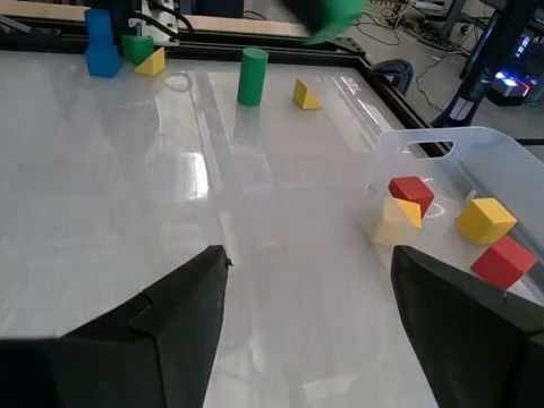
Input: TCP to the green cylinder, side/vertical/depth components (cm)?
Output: 3.0cm left, 5.8cm up and 36.7cm forward, relative to the hand.
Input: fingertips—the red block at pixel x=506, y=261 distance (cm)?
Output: approx 25.2cm
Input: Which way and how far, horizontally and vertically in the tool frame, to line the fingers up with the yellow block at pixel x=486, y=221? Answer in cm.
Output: In the gripper's frame, pointing the fingers straight at the yellow block at pixel x=486, y=221 calls for a shift of 18.2cm right and 7.4cm down.
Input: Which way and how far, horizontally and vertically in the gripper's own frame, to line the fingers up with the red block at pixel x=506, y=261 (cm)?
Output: To line the gripper up with the red block at pixel x=506, y=261 in its own frame, it should move 17.5cm right and 8.8cm down.
